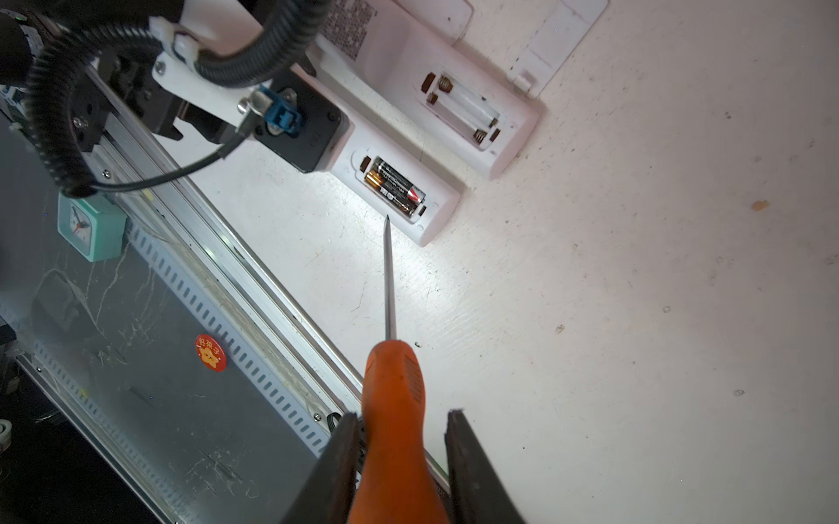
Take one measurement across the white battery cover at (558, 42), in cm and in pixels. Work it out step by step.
Physical span ≈ 2.4 cm
Opposite edges: (540, 28), (571, 51)
Apparent span = √((571 − 540)² + (51 − 28)²) = 39 px
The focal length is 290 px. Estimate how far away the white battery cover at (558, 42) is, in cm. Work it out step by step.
Depth = focal length × physical span ÷ apparent span = 290 × 2.4 ÷ 39 = 17.8 cm
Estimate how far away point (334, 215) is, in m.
0.267
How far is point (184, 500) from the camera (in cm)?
49.4
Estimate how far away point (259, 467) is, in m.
0.404
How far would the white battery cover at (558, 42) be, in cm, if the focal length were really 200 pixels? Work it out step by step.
Depth = focal length × physical span ÷ apparent span = 200 × 2.4 ÷ 39 = 12.3 cm
